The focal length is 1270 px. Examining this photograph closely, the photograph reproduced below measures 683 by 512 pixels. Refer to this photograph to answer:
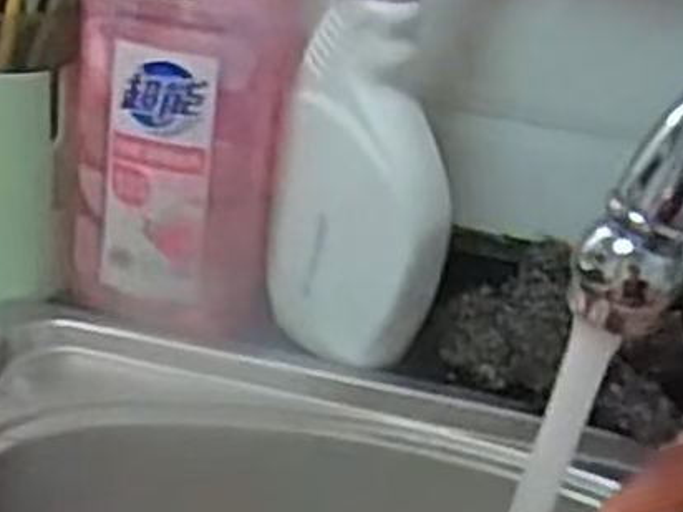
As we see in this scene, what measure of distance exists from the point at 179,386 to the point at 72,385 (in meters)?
0.051

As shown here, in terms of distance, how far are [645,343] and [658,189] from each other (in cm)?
26.1

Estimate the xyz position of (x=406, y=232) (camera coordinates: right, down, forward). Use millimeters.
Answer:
(29, -10, 572)

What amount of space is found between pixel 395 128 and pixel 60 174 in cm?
16.5

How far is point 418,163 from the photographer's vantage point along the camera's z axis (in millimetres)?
565

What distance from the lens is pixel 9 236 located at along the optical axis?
614 mm

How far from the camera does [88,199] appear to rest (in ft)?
1.966

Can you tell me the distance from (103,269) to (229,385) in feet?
0.271

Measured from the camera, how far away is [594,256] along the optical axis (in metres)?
0.344

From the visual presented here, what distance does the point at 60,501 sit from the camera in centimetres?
59.8

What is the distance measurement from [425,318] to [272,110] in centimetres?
12.3

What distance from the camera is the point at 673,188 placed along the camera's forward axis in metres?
0.337

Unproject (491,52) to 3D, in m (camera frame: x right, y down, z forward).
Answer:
(0.072, -0.098, 0.612)

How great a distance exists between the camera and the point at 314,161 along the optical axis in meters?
0.582

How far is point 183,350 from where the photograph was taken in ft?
2.015

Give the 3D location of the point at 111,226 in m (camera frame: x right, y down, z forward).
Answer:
(-0.108, -0.014, 0.600)

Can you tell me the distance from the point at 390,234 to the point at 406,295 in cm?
3.3

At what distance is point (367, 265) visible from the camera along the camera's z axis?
58.7 cm

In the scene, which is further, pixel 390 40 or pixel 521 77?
pixel 521 77
